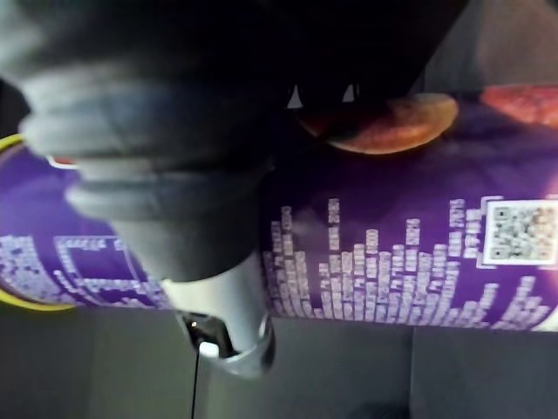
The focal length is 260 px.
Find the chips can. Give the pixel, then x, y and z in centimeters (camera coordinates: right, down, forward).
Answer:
(418, 227), at (3.6, 0.2, 6.5)

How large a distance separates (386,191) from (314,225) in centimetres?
2.0

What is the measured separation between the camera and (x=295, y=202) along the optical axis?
2.76 inches

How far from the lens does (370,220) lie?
0.066m

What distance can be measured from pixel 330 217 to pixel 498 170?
0.137 feet

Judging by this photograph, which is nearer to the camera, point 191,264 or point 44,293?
point 191,264

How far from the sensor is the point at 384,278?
0.069 meters

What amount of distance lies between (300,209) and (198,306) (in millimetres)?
36

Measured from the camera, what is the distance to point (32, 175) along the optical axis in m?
0.083

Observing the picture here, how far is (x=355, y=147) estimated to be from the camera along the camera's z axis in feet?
0.237

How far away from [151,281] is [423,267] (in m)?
0.077

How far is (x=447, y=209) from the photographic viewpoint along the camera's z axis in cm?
6.4

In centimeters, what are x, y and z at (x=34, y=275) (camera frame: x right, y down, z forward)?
(-7.6, 1.8, 8.4)

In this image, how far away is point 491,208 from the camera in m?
0.063

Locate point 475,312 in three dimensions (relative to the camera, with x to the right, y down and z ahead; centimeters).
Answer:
(5.4, 2.4, 7.0)

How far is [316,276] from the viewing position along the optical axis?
0.073m

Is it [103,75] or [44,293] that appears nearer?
[103,75]

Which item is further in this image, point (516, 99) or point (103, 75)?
point (516, 99)
